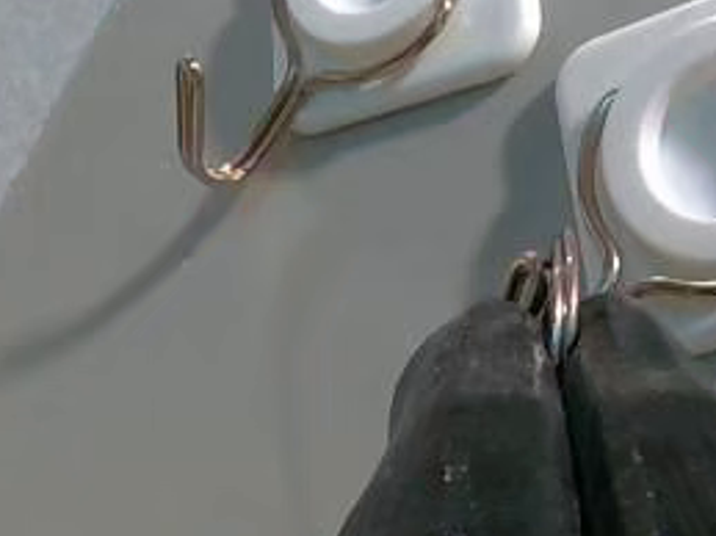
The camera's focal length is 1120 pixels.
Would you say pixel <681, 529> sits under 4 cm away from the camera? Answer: Nope.
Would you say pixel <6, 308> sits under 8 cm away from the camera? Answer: Nope.
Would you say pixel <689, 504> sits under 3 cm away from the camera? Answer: Nope.
